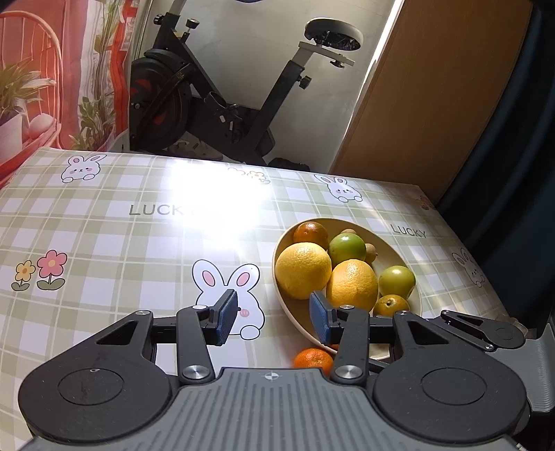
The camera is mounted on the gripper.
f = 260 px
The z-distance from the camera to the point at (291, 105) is 1.192 meters.
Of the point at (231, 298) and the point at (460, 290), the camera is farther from the point at (460, 290).
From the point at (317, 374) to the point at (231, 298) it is 0.075 meters.
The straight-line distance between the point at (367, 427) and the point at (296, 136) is 1.373 meters.
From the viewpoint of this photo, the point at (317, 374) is 0.061 meters away.
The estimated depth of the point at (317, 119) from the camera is 1.230 meters.
